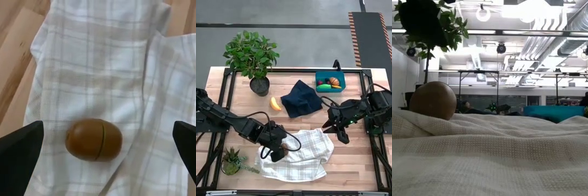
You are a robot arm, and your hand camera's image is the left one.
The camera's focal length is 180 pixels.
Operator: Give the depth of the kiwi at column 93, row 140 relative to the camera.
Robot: Roughly 18.6 cm from the viewpoint.
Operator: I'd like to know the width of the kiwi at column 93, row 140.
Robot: Around 6.4 cm across.
